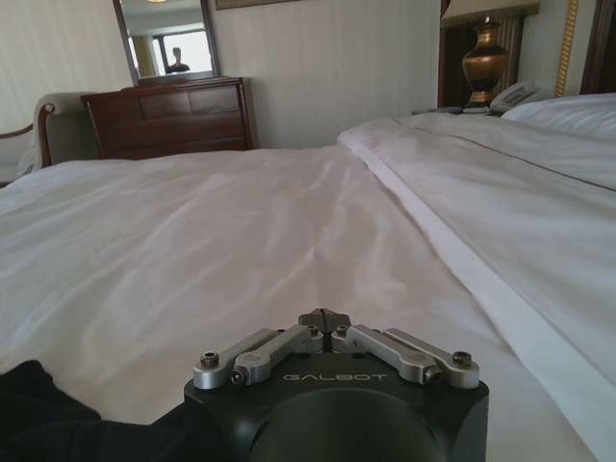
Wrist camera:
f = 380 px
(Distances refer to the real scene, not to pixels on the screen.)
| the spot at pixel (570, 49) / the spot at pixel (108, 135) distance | 9.2 feet. |
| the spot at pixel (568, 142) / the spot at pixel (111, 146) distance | 9.4 feet. |
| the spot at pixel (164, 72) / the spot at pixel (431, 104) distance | 7.2 feet. |
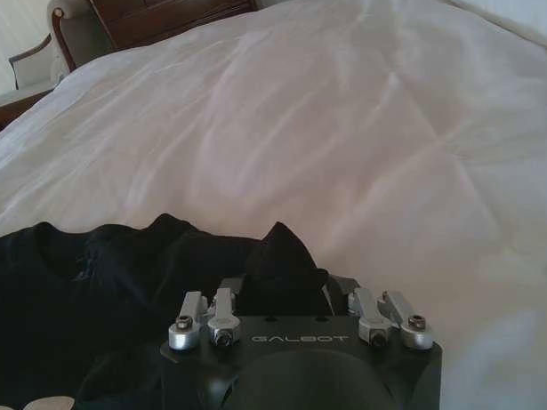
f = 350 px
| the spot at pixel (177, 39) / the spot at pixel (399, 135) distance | 3.0 feet. |
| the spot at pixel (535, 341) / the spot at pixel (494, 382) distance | 0.1 feet. |
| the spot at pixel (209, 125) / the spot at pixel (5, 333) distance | 1.0 feet. |
